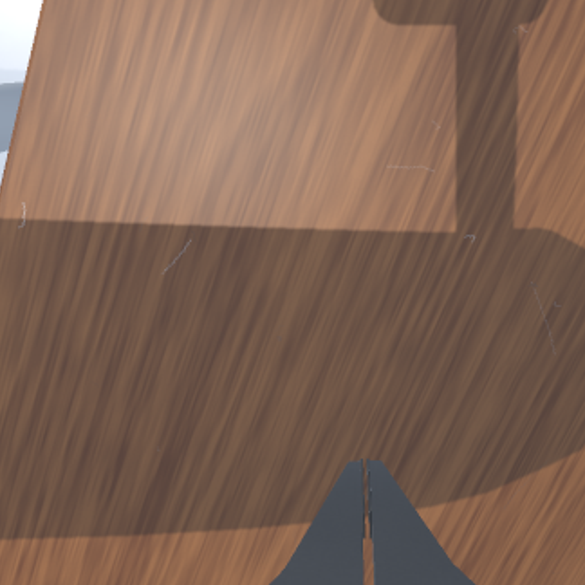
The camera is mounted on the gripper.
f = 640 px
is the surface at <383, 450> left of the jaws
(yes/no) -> no
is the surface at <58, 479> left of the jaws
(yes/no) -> yes
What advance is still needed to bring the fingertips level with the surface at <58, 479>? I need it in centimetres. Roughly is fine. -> Looks like 11 cm.
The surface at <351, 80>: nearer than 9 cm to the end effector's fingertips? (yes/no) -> no
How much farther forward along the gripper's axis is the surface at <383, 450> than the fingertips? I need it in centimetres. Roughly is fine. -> About 12 cm along the axis.
